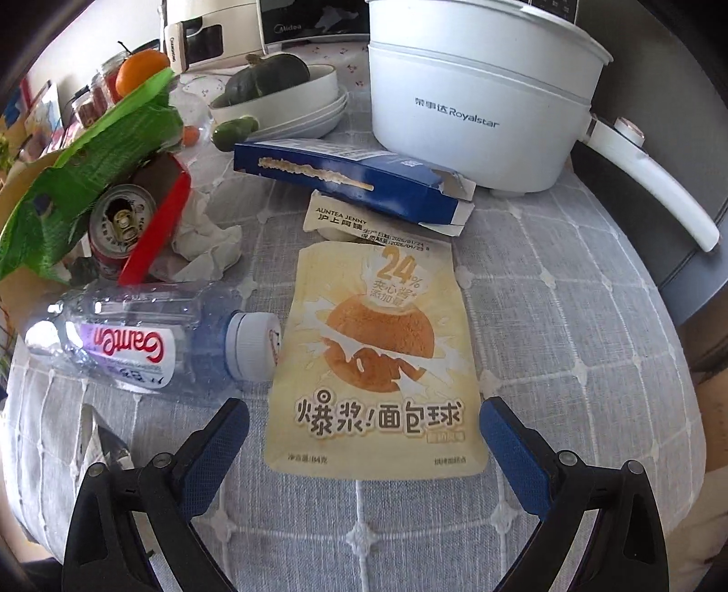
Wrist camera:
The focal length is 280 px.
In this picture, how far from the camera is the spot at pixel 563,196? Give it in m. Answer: 0.227 m.
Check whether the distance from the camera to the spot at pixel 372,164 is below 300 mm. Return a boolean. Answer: True
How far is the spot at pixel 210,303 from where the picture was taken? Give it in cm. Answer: 10.5 cm.
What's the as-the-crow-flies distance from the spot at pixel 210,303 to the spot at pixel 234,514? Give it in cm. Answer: 10.4 cm.
